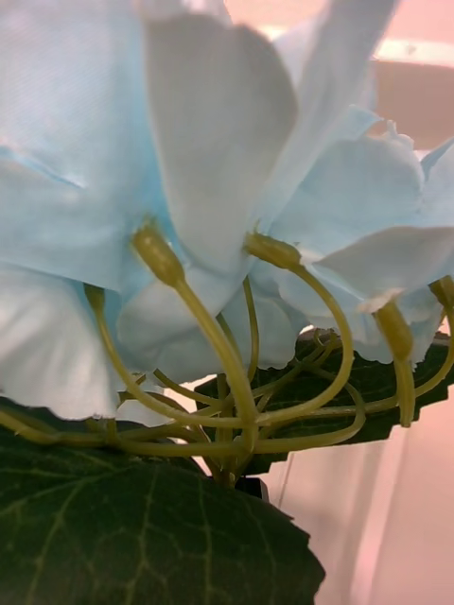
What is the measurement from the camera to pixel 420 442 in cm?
28.3

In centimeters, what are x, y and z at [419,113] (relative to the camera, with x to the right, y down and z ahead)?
(12.5, -12.2, 23.6)

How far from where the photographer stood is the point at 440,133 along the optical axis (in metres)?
0.25

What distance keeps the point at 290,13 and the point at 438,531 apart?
468 mm

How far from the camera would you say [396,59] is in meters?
0.20

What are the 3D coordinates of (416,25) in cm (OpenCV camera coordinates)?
(17.1, -24.8, 32.8)

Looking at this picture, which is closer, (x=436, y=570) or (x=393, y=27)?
(x=436, y=570)

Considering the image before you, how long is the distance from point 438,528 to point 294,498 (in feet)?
0.35

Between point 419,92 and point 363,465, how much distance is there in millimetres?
257

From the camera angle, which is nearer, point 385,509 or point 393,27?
point 385,509

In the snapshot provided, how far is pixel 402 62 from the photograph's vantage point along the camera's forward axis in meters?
0.21

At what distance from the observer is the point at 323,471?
28.8cm

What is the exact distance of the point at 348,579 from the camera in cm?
25.8

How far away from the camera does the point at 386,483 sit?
25.0cm

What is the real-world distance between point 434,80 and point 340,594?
1.124 feet

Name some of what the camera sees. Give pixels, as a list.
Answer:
- blue flower (218,169)
- big dark leaf (141,528)

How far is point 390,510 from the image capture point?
281 mm
